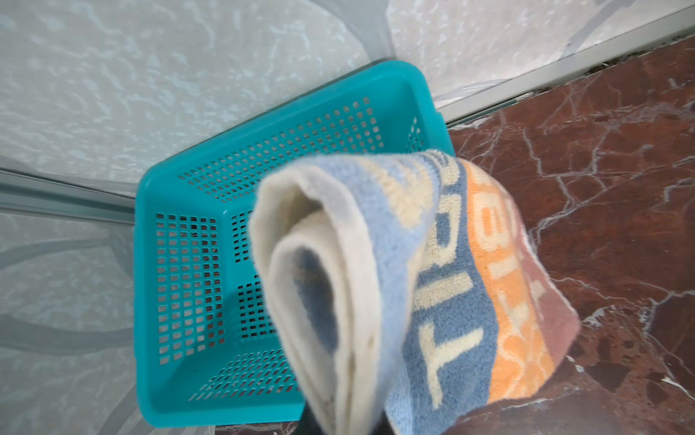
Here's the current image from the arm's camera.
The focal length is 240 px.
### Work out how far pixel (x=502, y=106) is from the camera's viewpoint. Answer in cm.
29.0cm.

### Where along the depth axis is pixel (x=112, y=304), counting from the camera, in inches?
12.6in.

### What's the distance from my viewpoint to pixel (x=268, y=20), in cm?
18.0cm.

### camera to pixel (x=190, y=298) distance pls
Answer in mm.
313mm.

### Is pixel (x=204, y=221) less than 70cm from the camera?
Yes.

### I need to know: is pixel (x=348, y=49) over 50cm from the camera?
No.

